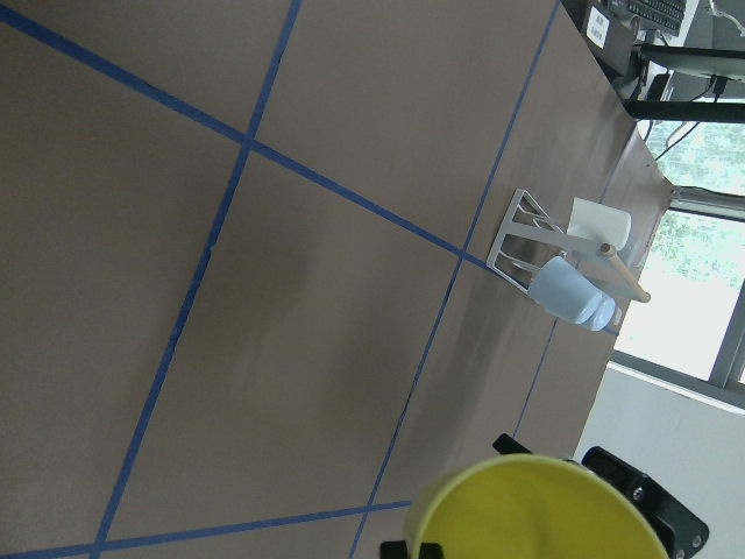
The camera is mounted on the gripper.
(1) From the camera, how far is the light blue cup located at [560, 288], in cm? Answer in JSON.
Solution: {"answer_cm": 77}
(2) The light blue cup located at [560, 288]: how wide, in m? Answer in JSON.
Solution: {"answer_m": 0.07}
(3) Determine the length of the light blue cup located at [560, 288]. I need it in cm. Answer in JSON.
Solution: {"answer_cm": 10}
